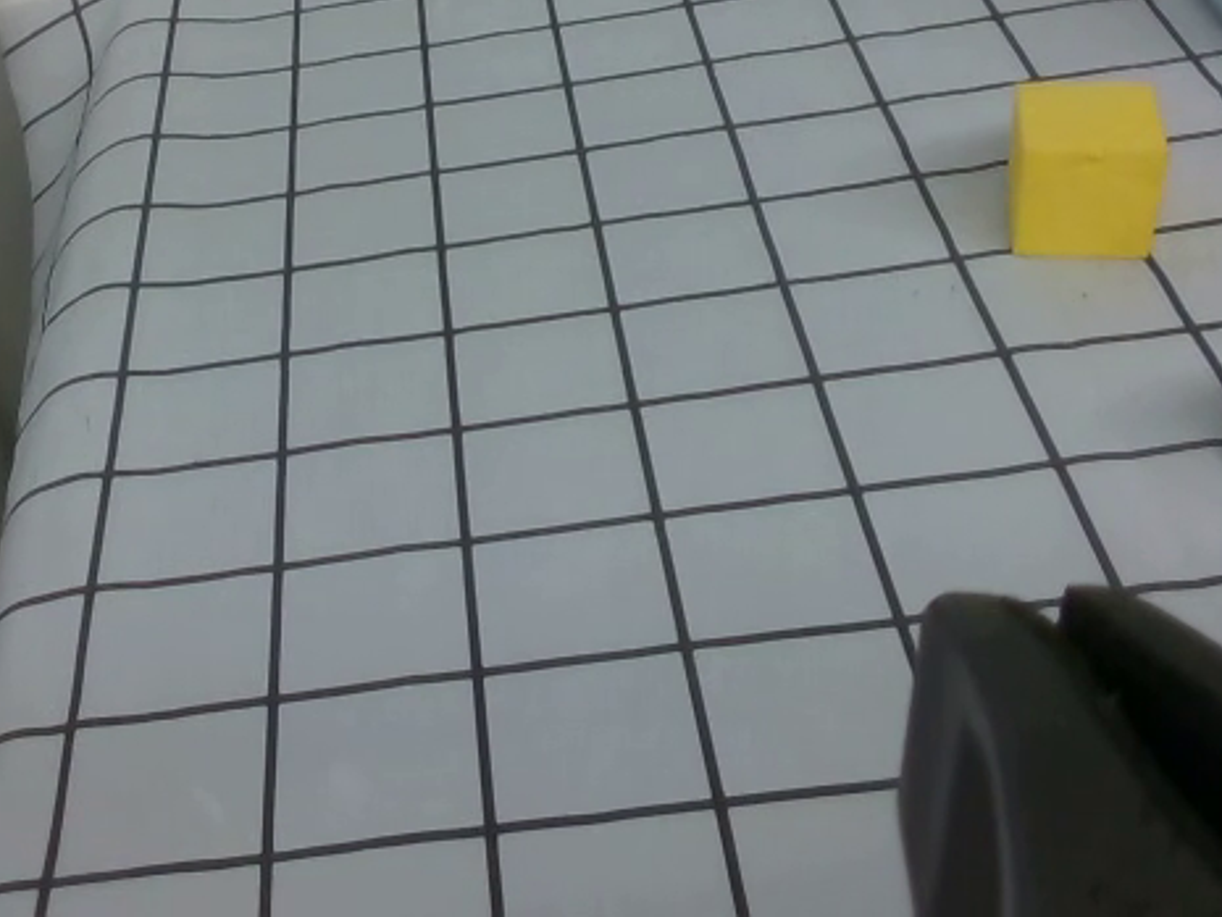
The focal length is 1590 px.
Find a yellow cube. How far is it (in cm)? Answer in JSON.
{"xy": [1089, 143], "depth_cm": 44.8}
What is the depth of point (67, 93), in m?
0.687
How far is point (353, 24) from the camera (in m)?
0.644
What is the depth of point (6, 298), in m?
0.791
